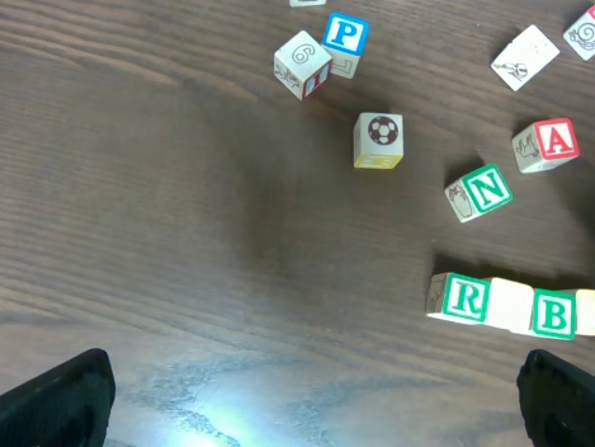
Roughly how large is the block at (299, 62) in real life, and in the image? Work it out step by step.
Physical span ≈ 3.8 cm
Opposite edges: (283, 46), (321, 84)
Apparent span = √((321 − 283)² + (84 − 46)²) = 54 px
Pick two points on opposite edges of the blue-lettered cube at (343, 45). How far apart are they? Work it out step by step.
Physical span ≈ 2.9 cm
Opposite edges: (323, 39), (362, 51)
Apparent span = √((362 − 323)² + (51 − 39)²) = 41 px
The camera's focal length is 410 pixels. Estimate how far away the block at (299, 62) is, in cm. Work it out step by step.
Depth = focal length × physical span / apparent span = 410 × 3.8 / 54 = 28.9 cm
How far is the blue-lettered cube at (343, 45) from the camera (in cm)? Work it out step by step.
Depth = focal length × physical span / apparent span = 410 × 2.9 / 41 = 29.0 cm
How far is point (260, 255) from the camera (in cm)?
29.1
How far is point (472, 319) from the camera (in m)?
0.267
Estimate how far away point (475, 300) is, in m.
0.268
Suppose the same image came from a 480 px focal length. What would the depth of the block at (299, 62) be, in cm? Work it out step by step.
Depth = focal length × physical span / apparent span = 480 × 3.8 / 54 = 33.8 cm
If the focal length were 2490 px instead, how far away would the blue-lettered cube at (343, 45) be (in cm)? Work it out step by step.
Depth = focal length × physical span / apparent span = 2490 × 2.9 / 41 = 176.1 cm
